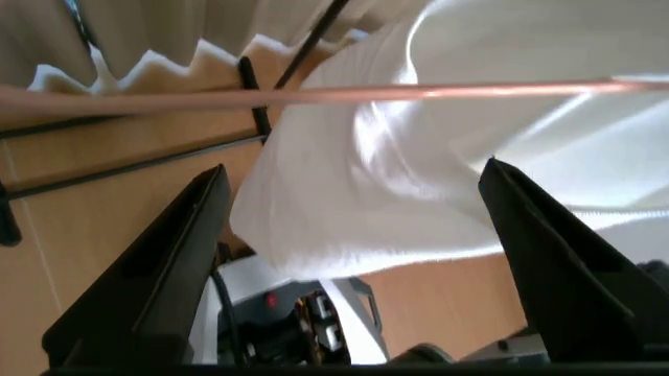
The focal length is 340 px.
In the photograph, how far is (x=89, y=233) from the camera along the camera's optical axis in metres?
0.940

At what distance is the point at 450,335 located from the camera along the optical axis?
1.330m

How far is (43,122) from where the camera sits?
3.051 feet

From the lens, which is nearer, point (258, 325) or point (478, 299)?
point (258, 325)

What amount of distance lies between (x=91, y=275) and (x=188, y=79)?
0.649 m

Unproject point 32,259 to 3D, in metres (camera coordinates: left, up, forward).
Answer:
(0.779, -0.186, 0.884)

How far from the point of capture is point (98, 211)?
0.956 metres

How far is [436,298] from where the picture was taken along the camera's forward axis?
4.413 ft

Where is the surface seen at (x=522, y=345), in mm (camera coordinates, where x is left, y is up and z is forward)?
(-217, -178, 382)

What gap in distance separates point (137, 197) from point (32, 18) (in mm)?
488

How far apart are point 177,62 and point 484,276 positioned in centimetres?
143.7

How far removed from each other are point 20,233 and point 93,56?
50.9 cm

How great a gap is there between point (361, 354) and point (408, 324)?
37.3 centimetres

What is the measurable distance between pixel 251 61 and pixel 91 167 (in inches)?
23.70

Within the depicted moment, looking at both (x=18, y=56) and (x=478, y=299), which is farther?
(x=478, y=299)

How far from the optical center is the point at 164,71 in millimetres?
1080

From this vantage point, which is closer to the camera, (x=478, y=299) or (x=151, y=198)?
(x=151, y=198)

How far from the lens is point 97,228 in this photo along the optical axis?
949 millimetres

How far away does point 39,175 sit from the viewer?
2.997 feet

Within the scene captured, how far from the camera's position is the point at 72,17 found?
740 mm

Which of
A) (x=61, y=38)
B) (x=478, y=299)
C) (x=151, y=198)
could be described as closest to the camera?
(x=61, y=38)

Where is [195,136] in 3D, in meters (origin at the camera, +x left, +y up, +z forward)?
(0.432, 0.168, 1.092)

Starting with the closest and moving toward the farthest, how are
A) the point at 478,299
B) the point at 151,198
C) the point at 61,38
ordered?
1. the point at 61,38
2. the point at 151,198
3. the point at 478,299
